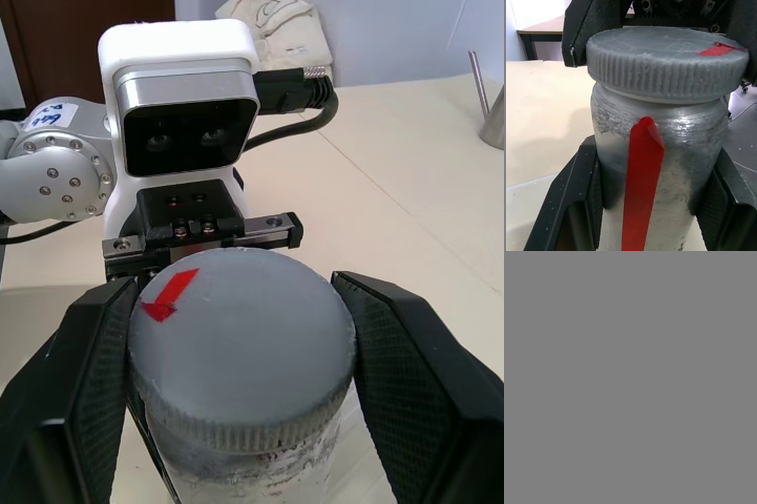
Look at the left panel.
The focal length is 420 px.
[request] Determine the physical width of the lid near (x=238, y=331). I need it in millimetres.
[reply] 45
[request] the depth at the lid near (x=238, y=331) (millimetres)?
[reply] 85
